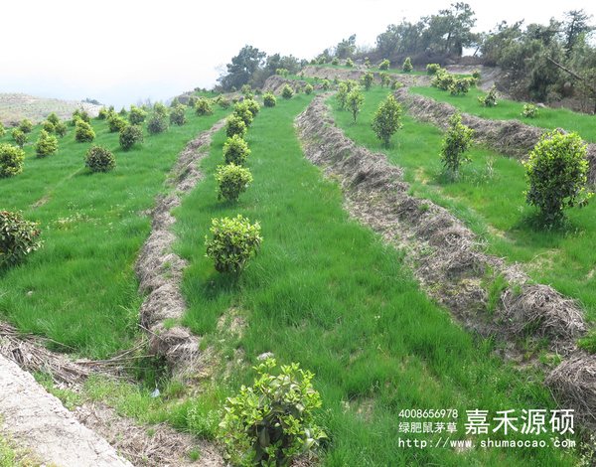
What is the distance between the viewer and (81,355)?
4.40 meters

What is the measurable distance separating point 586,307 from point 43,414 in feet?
21.4

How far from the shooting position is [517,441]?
2801 millimetres

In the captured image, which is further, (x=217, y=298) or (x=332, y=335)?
(x=217, y=298)

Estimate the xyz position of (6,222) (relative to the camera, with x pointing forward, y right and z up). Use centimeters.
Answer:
(641, -657, 26)

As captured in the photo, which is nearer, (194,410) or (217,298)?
(194,410)

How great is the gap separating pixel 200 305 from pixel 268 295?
1.21m

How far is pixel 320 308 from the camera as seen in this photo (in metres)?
4.64

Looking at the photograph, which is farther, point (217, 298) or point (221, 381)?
point (217, 298)

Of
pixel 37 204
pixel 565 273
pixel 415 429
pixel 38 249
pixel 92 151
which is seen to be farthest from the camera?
pixel 92 151

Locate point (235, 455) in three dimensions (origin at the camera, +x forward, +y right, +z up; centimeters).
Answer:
(275, -60, -214)

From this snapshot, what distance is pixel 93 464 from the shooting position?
2.56 metres

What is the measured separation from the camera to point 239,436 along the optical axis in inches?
98.6

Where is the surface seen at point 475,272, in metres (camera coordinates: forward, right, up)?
(4.77, 2.97, -0.66)

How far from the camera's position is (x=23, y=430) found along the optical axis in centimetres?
279

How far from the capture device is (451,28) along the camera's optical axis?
50531 mm

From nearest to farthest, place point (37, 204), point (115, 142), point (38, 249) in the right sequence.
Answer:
point (38, 249)
point (37, 204)
point (115, 142)

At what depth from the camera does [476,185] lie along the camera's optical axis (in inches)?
323

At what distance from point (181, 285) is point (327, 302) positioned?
2816 mm

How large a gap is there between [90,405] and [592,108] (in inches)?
1186

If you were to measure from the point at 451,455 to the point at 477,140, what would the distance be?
12450 millimetres

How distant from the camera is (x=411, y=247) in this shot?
600 cm

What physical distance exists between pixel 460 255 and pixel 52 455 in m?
5.92
